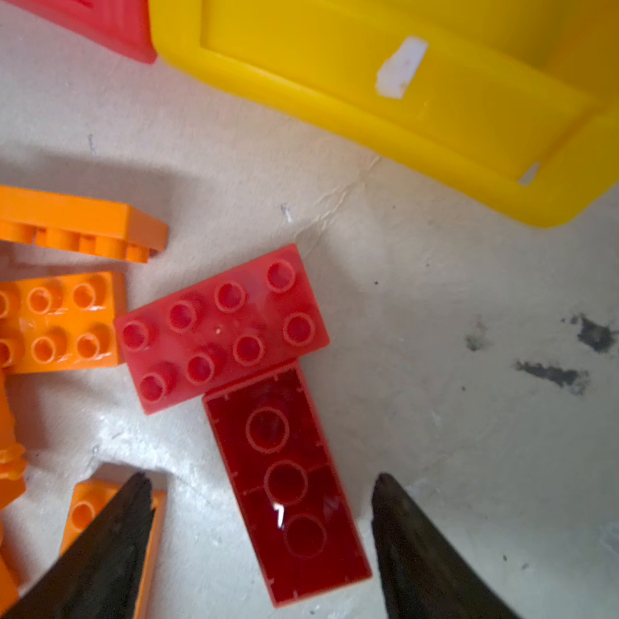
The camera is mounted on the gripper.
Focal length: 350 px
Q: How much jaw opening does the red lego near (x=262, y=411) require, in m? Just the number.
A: 0.032
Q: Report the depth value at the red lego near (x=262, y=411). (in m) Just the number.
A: 0.110
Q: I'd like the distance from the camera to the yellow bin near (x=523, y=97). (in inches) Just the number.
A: 3.0
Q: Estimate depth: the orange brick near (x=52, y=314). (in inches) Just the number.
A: 5.0
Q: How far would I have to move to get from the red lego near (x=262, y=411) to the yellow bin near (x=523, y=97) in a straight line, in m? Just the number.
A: 0.100
